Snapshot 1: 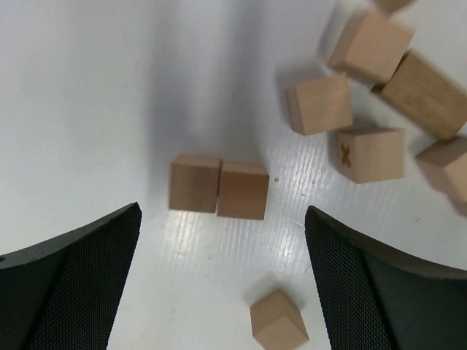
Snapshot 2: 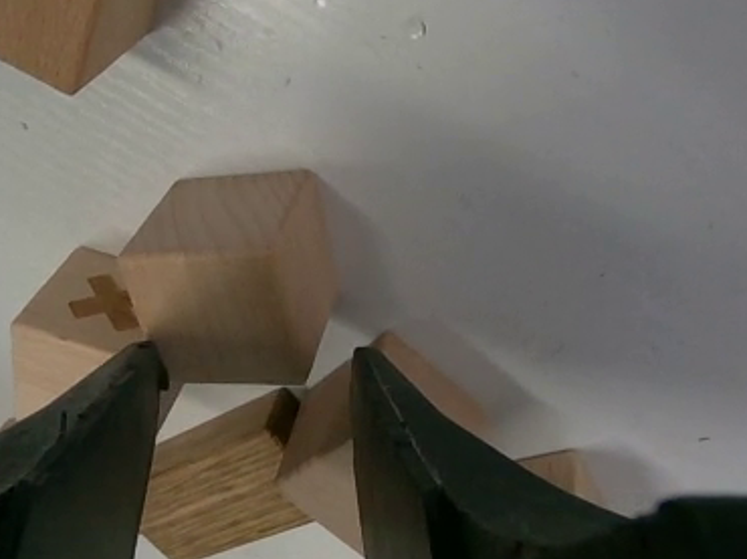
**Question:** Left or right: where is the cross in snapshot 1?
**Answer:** right

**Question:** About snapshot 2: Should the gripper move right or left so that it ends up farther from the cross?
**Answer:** right

